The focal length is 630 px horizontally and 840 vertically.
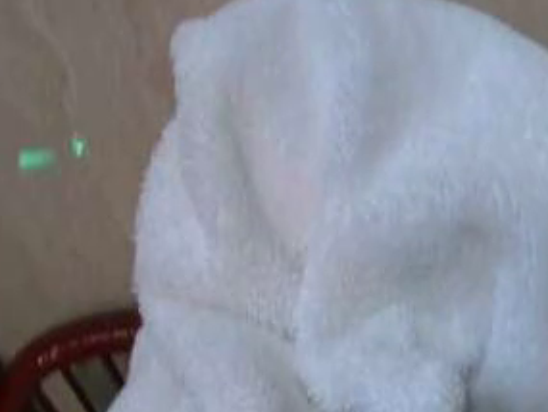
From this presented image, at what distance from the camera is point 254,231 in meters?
0.197

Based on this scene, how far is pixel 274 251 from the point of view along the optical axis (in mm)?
197

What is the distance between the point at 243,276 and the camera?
198mm

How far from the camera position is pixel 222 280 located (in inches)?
7.85
